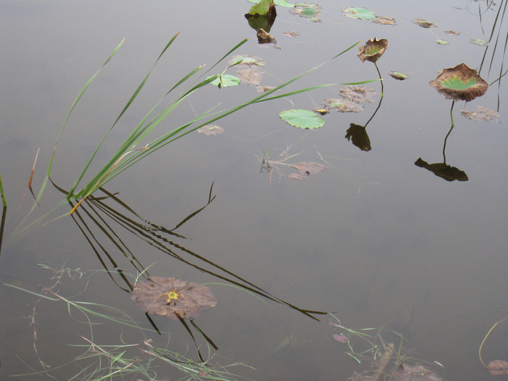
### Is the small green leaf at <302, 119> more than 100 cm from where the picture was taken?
yes

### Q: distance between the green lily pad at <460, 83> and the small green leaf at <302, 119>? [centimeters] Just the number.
66.1

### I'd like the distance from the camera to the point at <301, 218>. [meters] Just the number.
1.775

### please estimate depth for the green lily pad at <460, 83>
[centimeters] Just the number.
219.9

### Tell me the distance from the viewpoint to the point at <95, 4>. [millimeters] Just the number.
2879

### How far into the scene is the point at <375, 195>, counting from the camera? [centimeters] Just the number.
190.9

